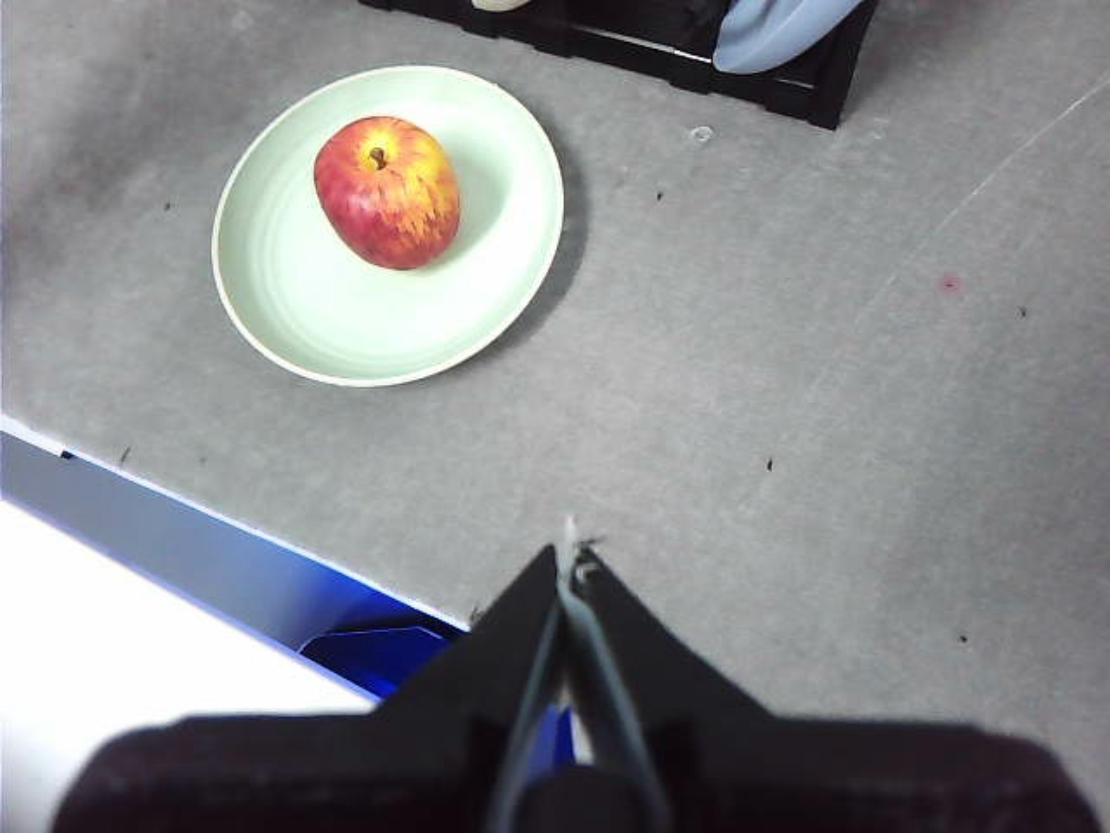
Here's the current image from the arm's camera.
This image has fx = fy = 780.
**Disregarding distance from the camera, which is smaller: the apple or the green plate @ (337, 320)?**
The apple.

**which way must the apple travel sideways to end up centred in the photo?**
Right.

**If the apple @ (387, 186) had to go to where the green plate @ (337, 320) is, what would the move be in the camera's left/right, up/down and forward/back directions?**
1.6 in left, 2.3 in down, 2.2 in forward.

